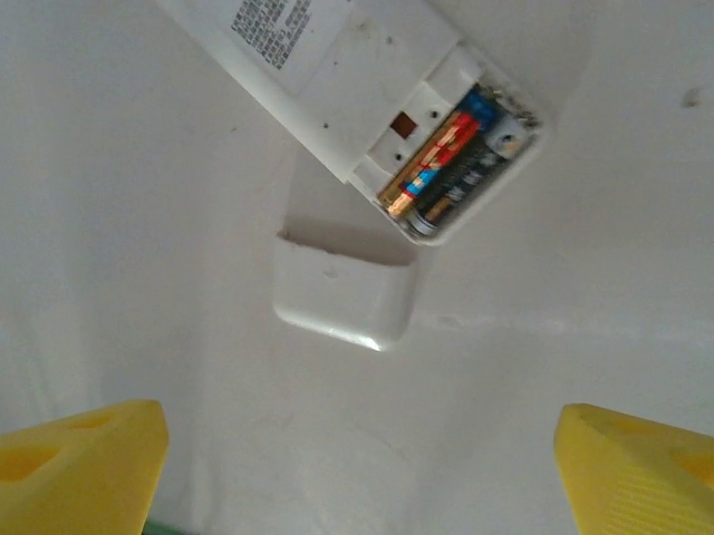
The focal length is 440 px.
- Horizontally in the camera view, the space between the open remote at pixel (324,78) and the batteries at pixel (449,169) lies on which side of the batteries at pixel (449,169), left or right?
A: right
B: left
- B
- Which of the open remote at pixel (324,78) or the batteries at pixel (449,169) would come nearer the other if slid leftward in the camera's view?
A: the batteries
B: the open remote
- A
